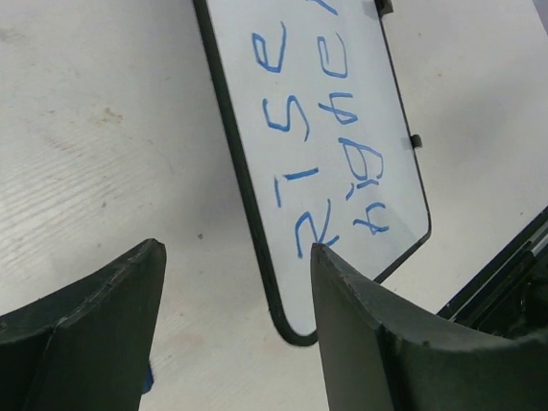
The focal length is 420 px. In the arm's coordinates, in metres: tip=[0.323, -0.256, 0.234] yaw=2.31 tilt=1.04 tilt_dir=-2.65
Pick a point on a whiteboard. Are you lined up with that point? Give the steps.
Whiteboard: pixel (295, 43)
Where the gripper would land if lowered straight down: (144, 247)
Error right in the picture ≈ 0.069 m
Error up in the picture ≈ 0.131 m
Picture right, in the arm's axes = (cos(yaw), sin(yaw)) = (cos(2.31), sin(2.31)) = (-0.674, 0.739)
Picture up, in the arm's axes = (-sin(yaw), cos(yaw)) = (-0.739, -0.674)
Move = error right · picture right + error up · picture up = 0.069 · (-0.674, 0.739) + 0.131 · (-0.739, -0.674) = (-0.143, -0.037) m
Target = tip + move = (0.323, -0.256) + (-0.143, -0.037) = (0.180, -0.293) m
Length of the move = √((-0.143)² + (-0.037)²) = 0.148 m
Lined up (within 0.02 m)? 0.148 ≥ 0.02, so no
